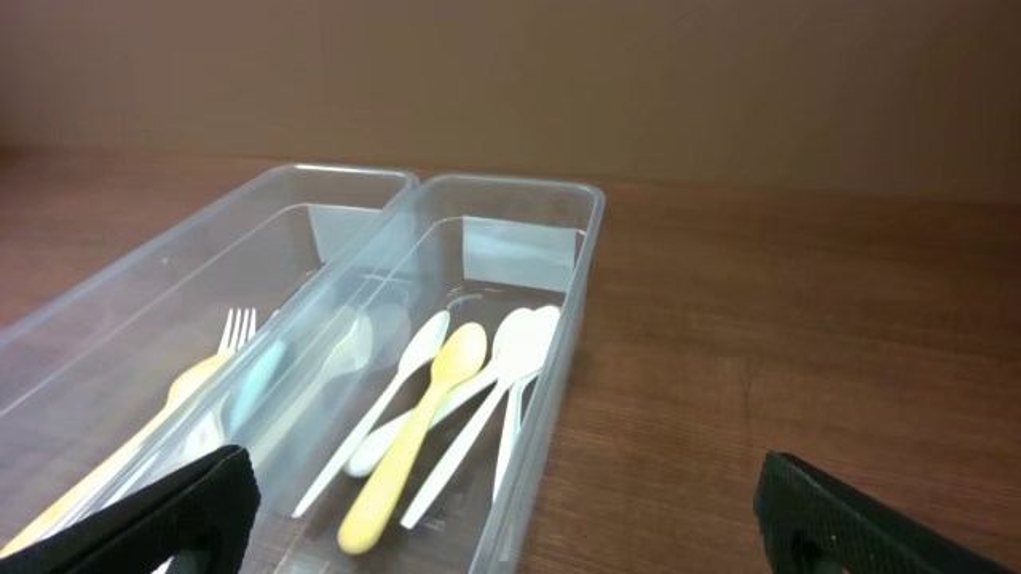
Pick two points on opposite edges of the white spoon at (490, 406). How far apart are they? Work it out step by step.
Actual size: about 14.3 cm
Edges: (422, 515), (544, 321)
Size in the image = sqrt((544 - 422)^2 + (515 - 321)^2) = 229 px
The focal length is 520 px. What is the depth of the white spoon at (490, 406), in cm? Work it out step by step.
Depth = focal length * actual size / size in the image = 520 * 14.3 / 229 = 32.5 cm
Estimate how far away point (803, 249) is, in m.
0.463
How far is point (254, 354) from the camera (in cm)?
25.5
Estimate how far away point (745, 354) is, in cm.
35.6
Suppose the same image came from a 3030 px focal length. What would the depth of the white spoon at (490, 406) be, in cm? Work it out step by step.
Depth = focal length * actual size / size in the image = 3030 * 14.3 / 229 = 189.2 cm
